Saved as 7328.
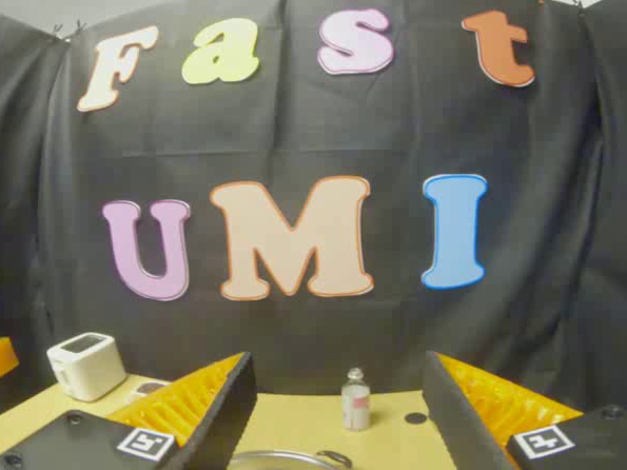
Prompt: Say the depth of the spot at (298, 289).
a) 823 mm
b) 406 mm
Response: a) 823 mm

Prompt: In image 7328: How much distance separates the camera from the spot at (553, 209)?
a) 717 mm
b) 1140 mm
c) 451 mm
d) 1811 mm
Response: a) 717 mm

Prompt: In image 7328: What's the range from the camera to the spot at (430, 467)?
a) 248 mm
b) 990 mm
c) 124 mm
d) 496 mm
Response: d) 496 mm

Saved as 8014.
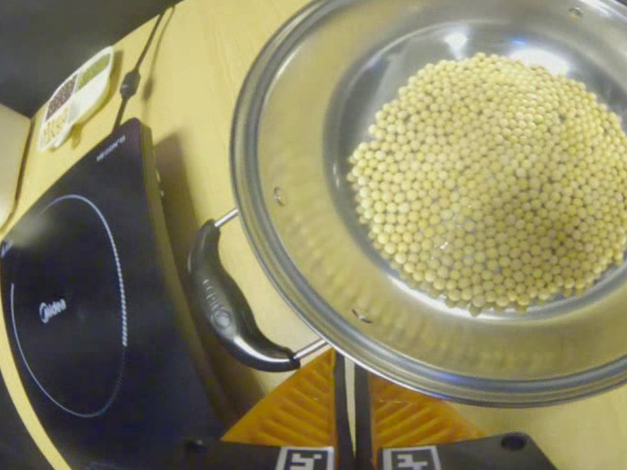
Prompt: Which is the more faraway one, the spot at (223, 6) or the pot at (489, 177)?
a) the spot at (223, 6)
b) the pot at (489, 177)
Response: a) the spot at (223, 6)

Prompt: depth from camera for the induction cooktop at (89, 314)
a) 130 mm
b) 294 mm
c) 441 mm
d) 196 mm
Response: d) 196 mm

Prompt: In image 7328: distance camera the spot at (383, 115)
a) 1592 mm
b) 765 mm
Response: b) 765 mm

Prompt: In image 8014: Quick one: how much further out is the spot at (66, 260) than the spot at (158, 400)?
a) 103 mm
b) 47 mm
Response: b) 47 mm

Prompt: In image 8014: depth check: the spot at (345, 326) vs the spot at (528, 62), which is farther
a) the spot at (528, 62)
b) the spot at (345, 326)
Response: a) the spot at (528, 62)

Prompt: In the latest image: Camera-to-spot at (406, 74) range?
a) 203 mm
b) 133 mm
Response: a) 203 mm

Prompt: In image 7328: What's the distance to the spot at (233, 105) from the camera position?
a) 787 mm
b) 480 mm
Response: a) 787 mm

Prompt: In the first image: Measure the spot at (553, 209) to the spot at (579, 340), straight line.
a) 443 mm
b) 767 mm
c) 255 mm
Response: a) 443 mm

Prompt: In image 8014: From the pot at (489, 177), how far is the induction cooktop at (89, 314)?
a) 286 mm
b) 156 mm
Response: a) 286 mm

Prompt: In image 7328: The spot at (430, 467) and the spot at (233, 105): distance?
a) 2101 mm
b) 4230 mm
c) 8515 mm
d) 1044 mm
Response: d) 1044 mm

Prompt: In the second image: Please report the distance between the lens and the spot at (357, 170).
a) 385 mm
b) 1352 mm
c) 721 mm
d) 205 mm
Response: d) 205 mm

